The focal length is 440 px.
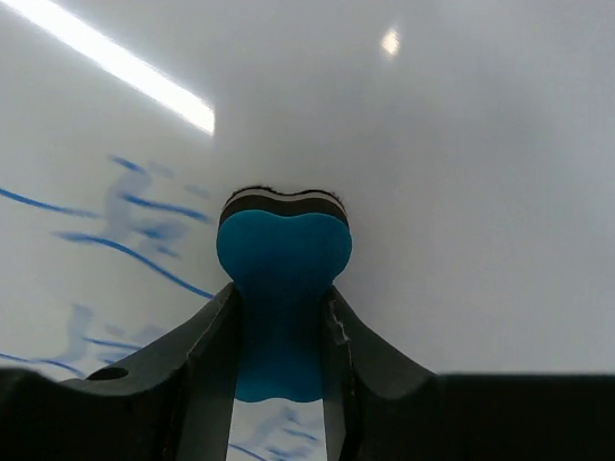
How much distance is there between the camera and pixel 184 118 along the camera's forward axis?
12.6 centimetres

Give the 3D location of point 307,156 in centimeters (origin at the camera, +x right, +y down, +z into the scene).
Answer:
(0.0, -2.2, 13.1)

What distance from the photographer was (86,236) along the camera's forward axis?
144 mm

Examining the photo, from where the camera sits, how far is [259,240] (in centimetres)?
12.4

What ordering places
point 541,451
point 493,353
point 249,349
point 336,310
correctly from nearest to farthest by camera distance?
point 541,451 → point 336,310 → point 249,349 → point 493,353

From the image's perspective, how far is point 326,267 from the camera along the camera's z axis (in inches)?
5.06

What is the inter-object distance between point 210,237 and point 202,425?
73 mm

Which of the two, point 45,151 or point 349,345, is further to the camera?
point 45,151

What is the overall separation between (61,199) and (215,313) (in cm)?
6.8

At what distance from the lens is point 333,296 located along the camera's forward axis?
5.06 inches

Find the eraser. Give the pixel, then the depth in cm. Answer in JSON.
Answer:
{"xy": [283, 240], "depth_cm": 12.4}

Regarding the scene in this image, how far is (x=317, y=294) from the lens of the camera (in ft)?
0.431

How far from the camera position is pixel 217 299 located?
0.126 metres

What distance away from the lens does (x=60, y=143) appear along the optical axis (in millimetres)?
130

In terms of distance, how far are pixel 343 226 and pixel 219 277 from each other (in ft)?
0.170

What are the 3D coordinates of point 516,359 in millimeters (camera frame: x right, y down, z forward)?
(86, 53, 179)

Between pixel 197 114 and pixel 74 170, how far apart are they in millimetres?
43

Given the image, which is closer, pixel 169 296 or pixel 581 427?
pixel 581 427
